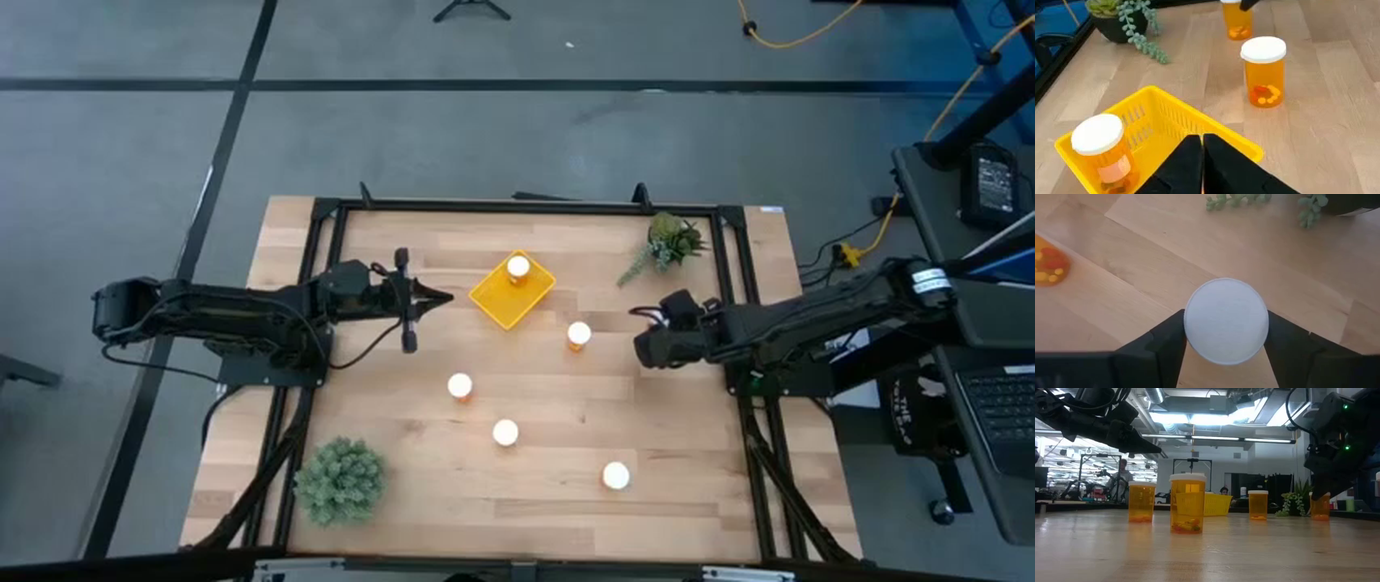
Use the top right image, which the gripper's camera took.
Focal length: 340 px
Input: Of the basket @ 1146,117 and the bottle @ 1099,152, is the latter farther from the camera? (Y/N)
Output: N
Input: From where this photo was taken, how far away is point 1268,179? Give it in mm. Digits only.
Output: 76
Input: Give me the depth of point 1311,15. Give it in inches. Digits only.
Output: 21.3
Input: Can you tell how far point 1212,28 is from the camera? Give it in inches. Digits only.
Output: 22.1
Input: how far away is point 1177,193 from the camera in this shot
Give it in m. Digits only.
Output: 0.067
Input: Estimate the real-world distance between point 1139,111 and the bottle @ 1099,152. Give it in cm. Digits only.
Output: 8.2
